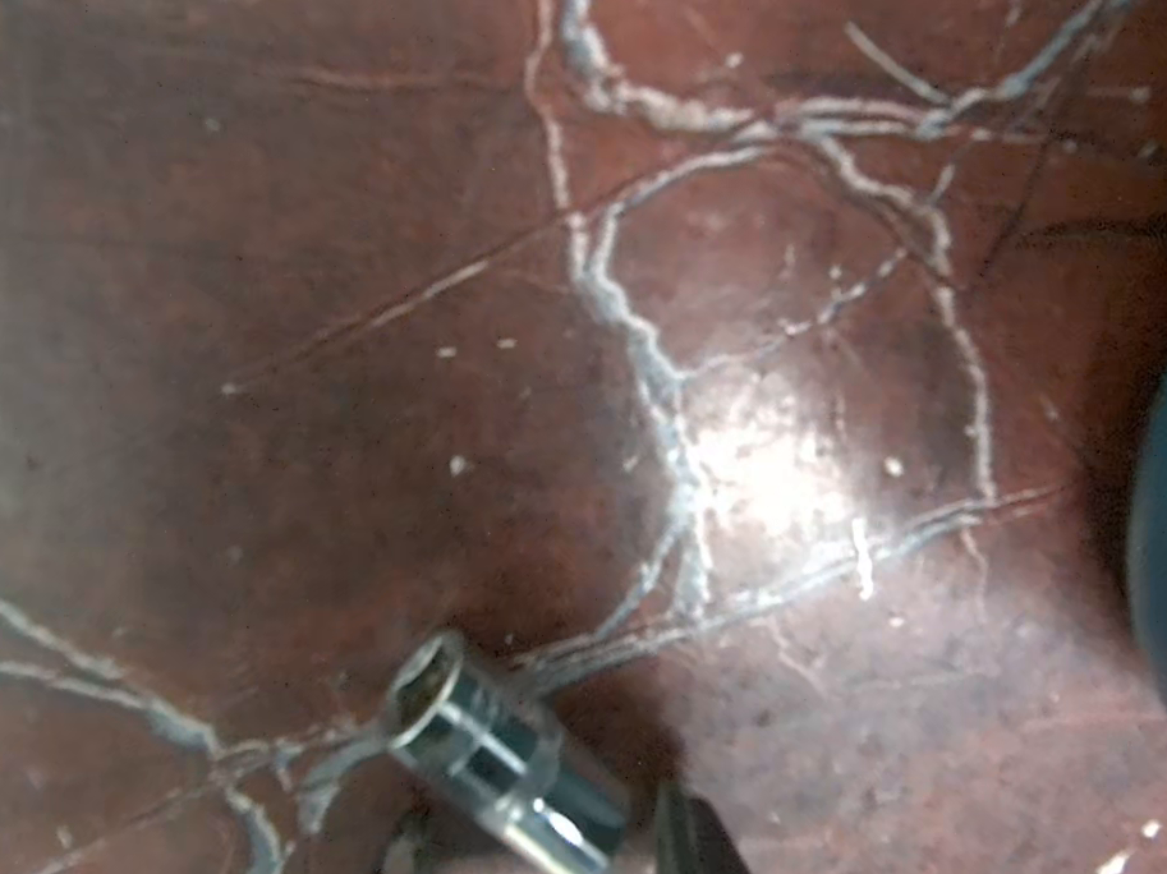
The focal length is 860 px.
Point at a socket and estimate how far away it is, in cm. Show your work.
Location: (501, 772)
Edges: (400, 671), (613, 861)
Size in pixels = sqrt((613 - 400)^2 + (861 - 671)^2) = 285 px
True size ≈ 3.1 cm
Depth = focal length * true size / size in pixels = 860 * 3.1 / 285 = 9.4 cm
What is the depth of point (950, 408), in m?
0.086
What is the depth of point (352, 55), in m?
0.070
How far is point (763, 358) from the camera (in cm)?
8.2
